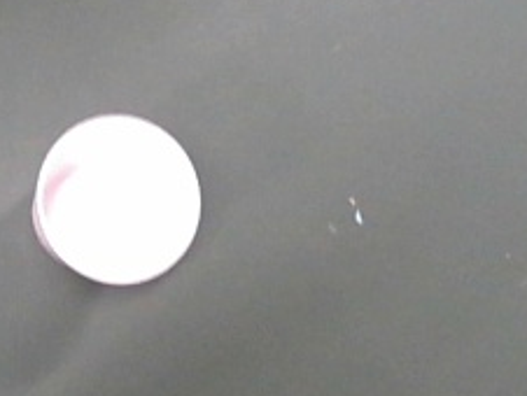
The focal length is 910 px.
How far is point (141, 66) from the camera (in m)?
0.509
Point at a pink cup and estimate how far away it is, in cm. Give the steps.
Pixel: (117, 199)
Endpoints: (42, 162), (194, 238)
Span in the image = √((194 − 42)² + (238 − 162)²) = 170 px
Actual span ≈ 7.9 cm
Depth = focal length × actual span ÷ span in the image = 910 × 7.9 ÷ 170 = 42.3 cm
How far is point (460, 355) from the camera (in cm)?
56.4
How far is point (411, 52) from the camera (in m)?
0.572
